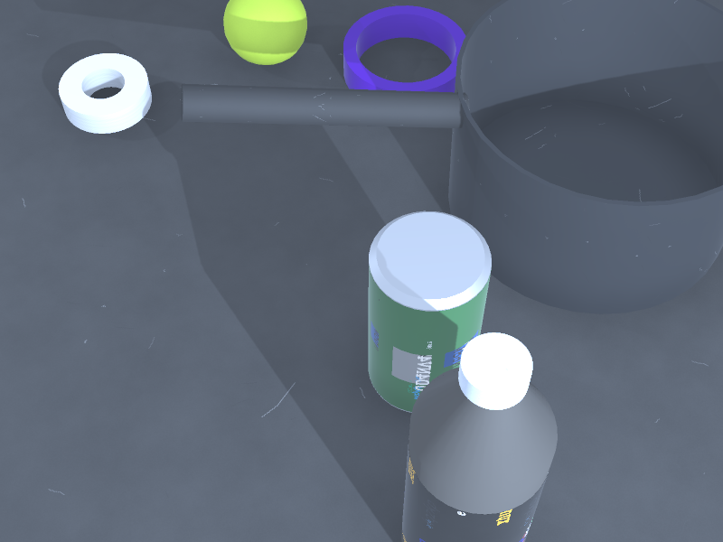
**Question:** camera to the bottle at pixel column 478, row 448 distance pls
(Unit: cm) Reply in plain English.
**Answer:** About 44.9 cm.

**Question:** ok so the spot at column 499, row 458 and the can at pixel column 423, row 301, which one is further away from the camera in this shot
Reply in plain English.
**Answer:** Looks like the can at pixel column 423, row 301.

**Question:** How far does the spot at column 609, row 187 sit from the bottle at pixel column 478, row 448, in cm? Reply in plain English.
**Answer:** About 34.0 cm.

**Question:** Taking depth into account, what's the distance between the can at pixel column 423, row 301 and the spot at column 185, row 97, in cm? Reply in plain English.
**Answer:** I'd say 18.3 cm.

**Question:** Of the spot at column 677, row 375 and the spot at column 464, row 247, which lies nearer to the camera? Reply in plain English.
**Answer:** The nearer one is the spot at column 464, row 247.

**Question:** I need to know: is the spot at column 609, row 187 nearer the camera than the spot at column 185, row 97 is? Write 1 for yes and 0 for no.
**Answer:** 0

